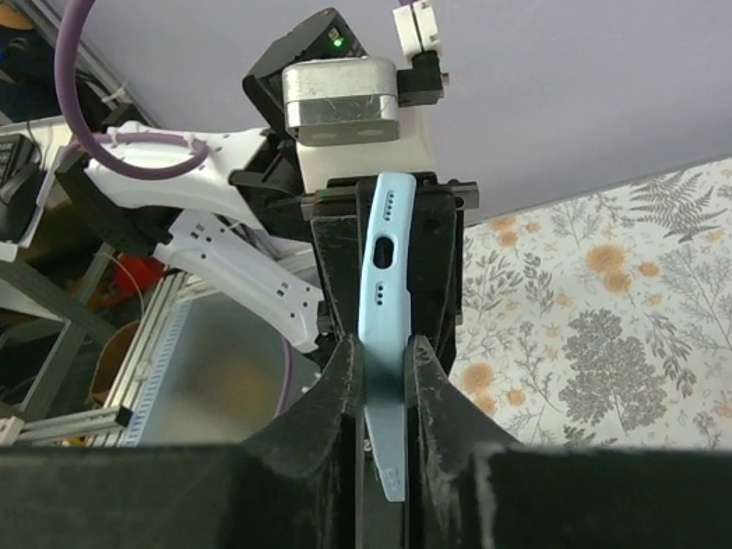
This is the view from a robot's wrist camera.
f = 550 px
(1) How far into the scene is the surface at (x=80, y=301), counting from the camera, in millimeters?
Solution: Somewhere near 2523 mm.
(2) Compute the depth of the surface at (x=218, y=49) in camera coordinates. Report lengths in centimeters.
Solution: It's about 71.1 cm away.
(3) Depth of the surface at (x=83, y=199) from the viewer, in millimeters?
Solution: Somewhere near 495 mm.
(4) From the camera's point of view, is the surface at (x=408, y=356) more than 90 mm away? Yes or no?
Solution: Yes.
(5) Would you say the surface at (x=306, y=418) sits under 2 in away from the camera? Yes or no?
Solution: No.
